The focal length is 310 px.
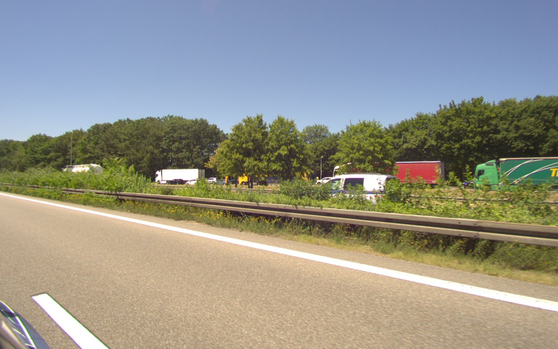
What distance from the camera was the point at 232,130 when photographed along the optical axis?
4364cm

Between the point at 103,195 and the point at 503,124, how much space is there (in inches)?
2145

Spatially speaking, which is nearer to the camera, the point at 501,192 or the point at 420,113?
the point at 501,192

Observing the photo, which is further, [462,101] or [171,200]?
[462,101]

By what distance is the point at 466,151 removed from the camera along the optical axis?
5060 centimetres

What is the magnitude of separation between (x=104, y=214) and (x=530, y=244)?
1205 centimetres

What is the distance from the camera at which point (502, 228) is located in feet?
16.7

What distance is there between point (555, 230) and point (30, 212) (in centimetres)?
1597

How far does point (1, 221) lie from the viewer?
32.2 feet

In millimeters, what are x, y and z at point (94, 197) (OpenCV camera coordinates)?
(-9311, 1147, 15511)

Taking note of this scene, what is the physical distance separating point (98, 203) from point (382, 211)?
1289 cm

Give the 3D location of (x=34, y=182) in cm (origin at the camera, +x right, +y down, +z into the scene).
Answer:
(-1810, 62, 2256)

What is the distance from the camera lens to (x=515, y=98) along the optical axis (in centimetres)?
5076

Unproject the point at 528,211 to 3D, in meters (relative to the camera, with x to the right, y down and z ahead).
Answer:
(4.10, 0.59, 5.28)

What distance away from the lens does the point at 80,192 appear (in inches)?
672

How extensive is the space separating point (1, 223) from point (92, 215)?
8.21ft

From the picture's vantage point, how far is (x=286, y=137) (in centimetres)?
4465

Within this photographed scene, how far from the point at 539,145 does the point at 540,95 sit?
8644mm

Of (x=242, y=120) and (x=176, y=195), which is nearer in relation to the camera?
(x=176, y=195)

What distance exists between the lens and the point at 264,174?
41.3 m

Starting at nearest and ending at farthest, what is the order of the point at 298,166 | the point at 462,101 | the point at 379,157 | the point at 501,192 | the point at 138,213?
the point at 501,192 → the point at 138,213 → the point at 379,157 → the point at 298,166 → the point at 462,101

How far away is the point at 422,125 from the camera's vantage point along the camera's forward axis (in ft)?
186

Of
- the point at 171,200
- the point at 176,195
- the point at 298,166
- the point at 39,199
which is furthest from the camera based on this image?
the point at 298,166
